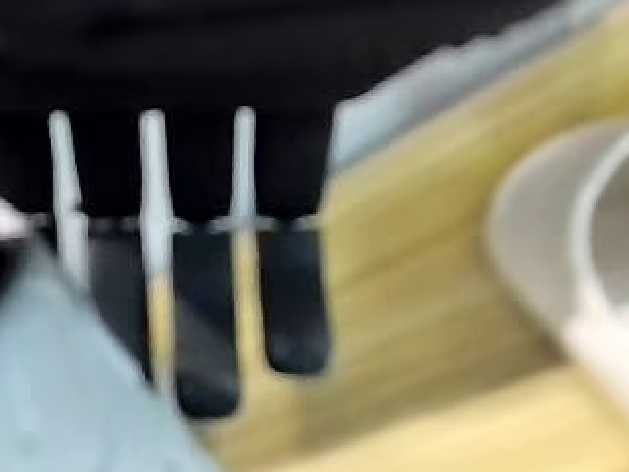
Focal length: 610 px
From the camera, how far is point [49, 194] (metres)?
0.109m.

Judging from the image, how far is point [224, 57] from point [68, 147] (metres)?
0.060m.

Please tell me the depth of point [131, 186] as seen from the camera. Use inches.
4.5in.

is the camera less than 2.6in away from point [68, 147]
No.

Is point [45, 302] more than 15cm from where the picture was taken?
No.

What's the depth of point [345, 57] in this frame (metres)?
0.064m.

